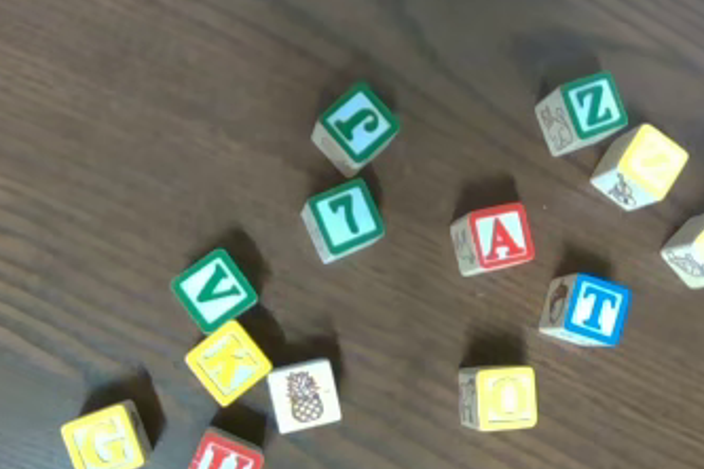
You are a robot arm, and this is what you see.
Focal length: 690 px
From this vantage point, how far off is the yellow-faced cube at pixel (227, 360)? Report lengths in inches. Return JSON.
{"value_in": 12.6}

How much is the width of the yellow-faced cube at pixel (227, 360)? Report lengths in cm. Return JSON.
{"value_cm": 3.0}

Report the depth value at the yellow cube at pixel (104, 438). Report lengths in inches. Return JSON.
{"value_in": 12.3}

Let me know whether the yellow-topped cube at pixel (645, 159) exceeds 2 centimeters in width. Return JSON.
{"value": true}

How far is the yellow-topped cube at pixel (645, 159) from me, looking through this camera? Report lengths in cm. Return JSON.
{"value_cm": 35.0}

